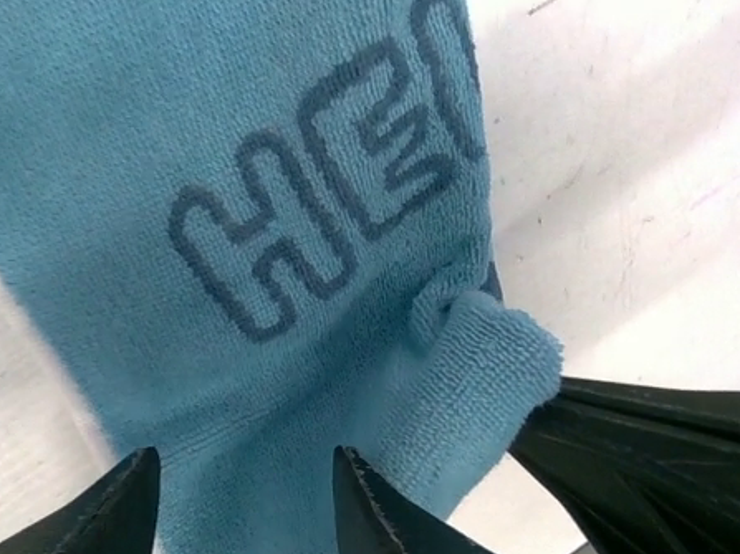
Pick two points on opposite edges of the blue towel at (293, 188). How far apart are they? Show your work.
Physical size ≈ 12.5 cm
Opposite edges: (45, 334), (477, 80)
Size in the image = sqrt((477 - 45)^2 + (334 - 80)^2) = 501 px
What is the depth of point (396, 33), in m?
0.146
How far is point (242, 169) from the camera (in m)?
0.151
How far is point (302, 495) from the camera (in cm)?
18.4
